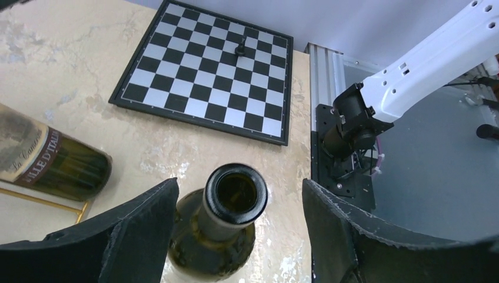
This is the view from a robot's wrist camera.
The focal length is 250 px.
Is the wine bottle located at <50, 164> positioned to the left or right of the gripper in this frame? Left
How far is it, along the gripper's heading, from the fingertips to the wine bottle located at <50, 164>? Approximately 88 mm
